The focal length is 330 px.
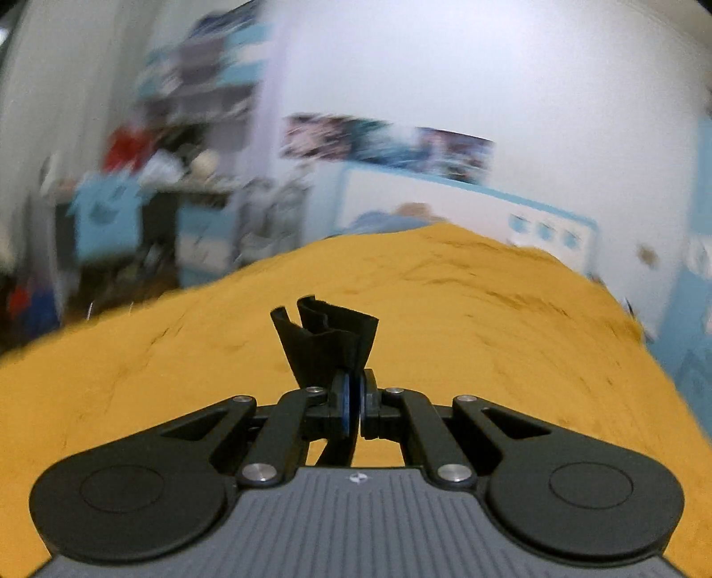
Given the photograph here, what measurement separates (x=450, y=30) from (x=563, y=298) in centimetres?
160.2

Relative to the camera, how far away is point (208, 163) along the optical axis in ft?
5.29

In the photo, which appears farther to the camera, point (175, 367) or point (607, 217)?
point (607, 217)

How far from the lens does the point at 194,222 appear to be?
1.79m

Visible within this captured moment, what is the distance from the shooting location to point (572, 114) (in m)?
1.38

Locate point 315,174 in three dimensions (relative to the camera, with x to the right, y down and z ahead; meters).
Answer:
(-0.252, -0.742, 1.932)

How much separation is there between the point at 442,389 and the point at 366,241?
0.78m

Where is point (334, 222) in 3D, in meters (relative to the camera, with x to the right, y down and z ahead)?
(-0.129, -0.438, 1.945)

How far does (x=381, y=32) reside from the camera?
60.14 inches

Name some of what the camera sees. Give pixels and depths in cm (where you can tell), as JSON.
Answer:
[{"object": "whole bed", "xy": [489, 311], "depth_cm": 106.3}, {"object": "pants", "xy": [329, 342]}]

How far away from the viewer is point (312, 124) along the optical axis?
1834 mm

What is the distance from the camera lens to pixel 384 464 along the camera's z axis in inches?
16.91

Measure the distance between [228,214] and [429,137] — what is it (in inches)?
47.49

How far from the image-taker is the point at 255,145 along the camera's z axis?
1759 mm

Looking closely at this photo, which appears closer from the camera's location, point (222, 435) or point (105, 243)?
point (222, 435)

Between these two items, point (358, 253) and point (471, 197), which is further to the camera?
point (471, 197)

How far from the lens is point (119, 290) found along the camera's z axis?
1.71 meters

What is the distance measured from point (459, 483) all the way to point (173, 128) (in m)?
2.81
